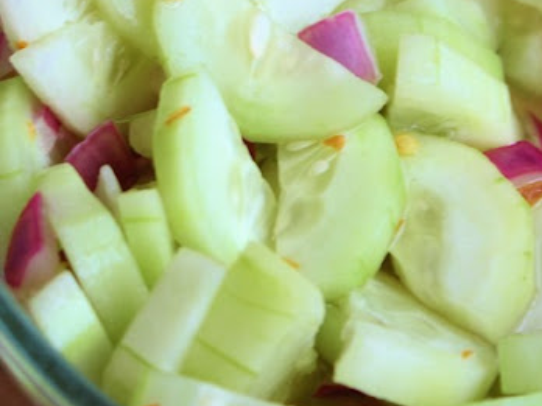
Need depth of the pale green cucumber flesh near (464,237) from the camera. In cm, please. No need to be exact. 36 cm
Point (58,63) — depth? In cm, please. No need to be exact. 36 cm
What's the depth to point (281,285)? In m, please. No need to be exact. 0.33 m
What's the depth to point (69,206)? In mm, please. 338 mm
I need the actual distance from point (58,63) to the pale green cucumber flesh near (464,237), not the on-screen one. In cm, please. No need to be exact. 8 cm
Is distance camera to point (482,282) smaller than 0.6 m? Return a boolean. true
